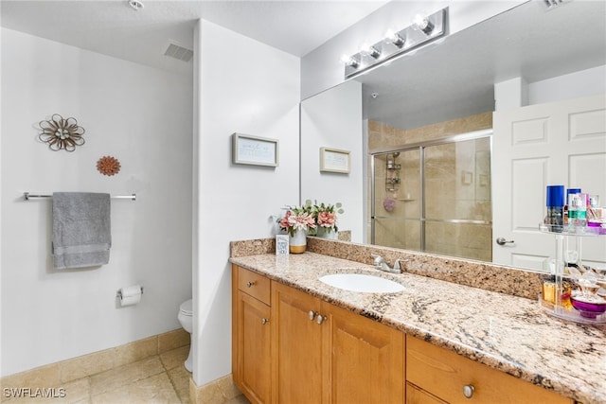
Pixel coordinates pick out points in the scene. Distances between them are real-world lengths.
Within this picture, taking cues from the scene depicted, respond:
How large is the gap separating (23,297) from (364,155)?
241 cm

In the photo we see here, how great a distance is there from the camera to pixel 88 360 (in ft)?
6.72

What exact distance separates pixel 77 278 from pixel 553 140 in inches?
112

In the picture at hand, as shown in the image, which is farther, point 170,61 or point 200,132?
point 170,61

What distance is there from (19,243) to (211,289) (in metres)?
1.29

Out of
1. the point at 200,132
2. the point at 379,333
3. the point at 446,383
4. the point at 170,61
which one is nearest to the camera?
the point at 446,383

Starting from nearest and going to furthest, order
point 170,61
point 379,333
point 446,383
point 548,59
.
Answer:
point 446,383 < point 379,333 < point 548,59 < point 170,61

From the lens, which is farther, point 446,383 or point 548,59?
point 548,59

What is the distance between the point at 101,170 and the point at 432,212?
229cm

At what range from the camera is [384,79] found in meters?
1.74

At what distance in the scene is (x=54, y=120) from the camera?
6.43 ft

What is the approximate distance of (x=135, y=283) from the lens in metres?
2.27

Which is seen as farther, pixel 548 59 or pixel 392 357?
pixel 548 59

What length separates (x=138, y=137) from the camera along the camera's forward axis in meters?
2.29

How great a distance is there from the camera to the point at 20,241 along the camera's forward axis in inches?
72.8

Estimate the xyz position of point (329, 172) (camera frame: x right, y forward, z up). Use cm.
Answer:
(20, 209, 22)

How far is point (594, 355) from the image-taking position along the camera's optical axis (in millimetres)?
681

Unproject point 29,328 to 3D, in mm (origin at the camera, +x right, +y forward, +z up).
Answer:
(-1792, 1872, -833)

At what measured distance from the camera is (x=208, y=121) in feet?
5.90

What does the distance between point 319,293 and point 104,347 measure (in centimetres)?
195

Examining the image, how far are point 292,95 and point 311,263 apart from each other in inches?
51.3

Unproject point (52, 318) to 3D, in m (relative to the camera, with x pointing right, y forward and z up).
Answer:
(-1.71, 1.94, -0.79)

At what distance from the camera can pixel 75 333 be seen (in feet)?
6.63
